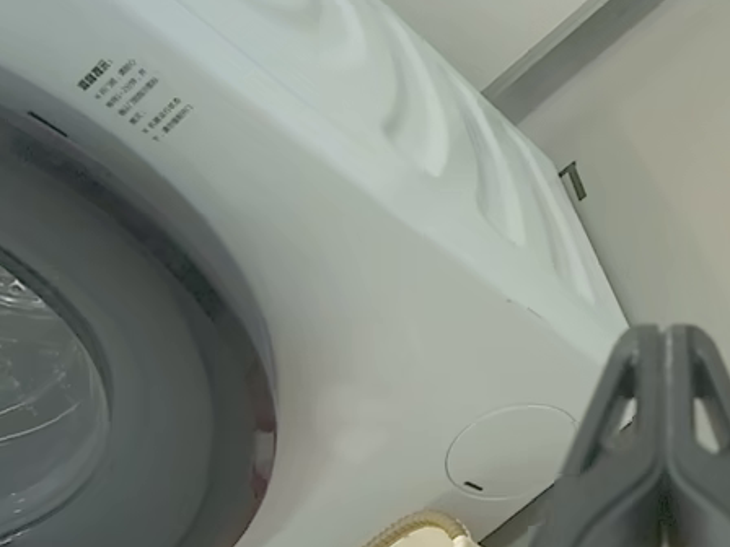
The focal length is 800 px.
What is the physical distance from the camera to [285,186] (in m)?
0.46

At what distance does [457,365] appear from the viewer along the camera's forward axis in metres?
0.53

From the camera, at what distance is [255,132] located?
1.447ft

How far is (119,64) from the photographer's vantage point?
0.42 meters

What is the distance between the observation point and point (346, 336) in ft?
1.72

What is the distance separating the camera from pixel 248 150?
17.57 inches

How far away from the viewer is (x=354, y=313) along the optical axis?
20.21 inches

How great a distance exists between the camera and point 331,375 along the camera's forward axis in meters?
0.55

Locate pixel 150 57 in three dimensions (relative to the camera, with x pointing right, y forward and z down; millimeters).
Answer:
(-96, 423, -101)

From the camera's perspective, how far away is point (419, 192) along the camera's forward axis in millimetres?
479

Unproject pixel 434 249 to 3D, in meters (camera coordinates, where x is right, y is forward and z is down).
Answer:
(0.039, 0.480, -0.014)

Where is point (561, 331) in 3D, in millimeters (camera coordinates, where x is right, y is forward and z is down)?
(123, 518, 38)

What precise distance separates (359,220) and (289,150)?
0.06m
